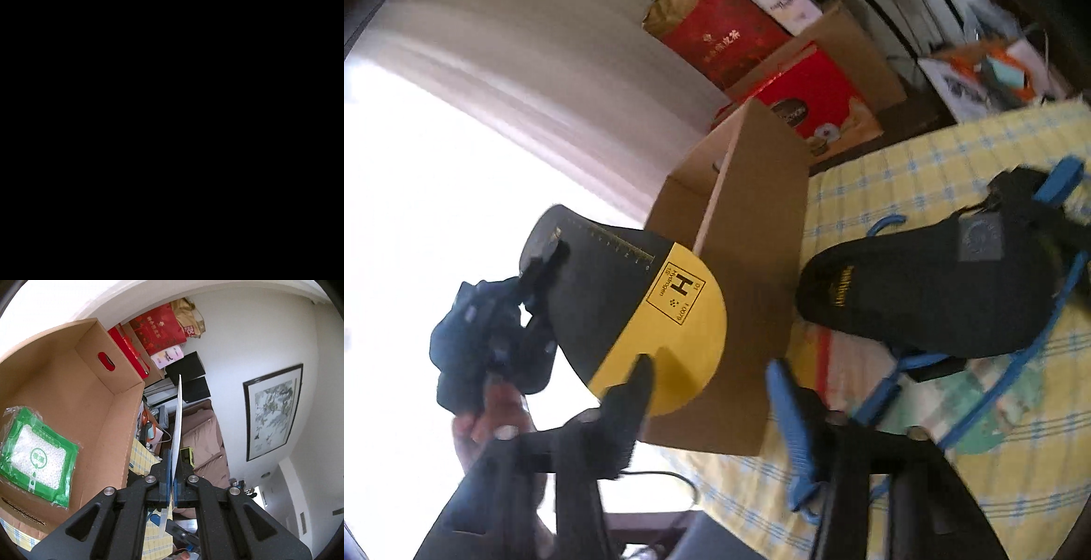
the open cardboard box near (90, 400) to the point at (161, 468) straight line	285 mm
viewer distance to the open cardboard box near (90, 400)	285 mm
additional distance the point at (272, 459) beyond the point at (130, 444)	1969 mm
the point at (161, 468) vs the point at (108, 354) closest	The point at (161, 468)
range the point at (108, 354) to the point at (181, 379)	585 mm
